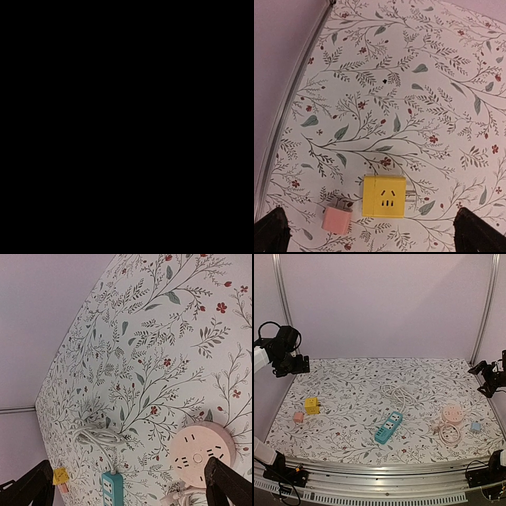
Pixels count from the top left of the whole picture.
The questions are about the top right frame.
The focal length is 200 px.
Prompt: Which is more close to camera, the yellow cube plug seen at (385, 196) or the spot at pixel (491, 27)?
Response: the yellow cube plug seen at (385, 196)

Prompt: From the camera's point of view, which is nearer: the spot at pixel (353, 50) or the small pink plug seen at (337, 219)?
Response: the small pink plug seen at (337, 219)

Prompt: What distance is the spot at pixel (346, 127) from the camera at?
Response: 335 millimetres

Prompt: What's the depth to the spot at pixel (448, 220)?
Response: 305 millimetres

